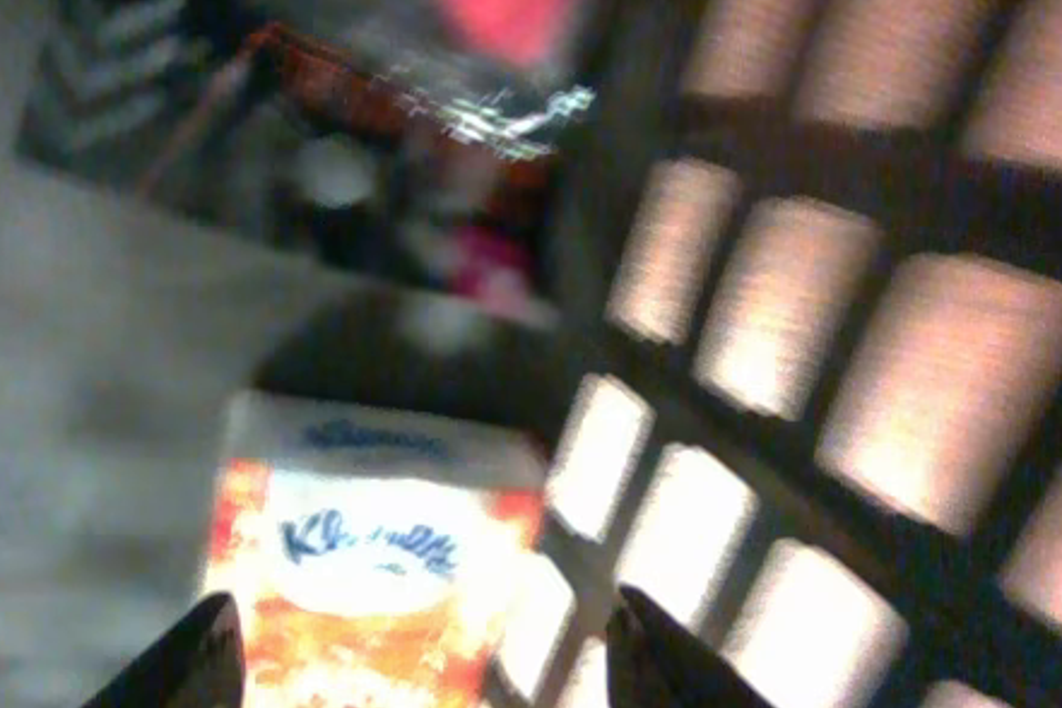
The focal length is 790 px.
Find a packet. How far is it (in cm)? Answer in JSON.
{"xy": [376, 504], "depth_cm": 12.4}
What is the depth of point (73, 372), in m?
0.13
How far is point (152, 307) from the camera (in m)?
0.13
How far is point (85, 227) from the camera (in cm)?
11.9
